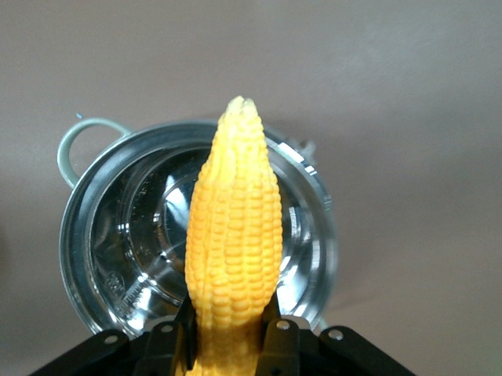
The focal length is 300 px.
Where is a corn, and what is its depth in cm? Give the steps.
Location: (234, 235)
Edge pixels: (187, 234), (282, 239)
Size in pixels = √((282 - 187)² + (239 - 234)²) = 95 px
Actual size ≈ 4.5 cm
Depth = focal length · actual size / size in pixels = 300 · 4.5 / 95 = 14.2 cm
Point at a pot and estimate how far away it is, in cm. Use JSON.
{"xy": [126, 215], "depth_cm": 32.1}
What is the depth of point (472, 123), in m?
0.358
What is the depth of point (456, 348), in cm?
40.9
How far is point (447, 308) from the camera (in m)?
0.398
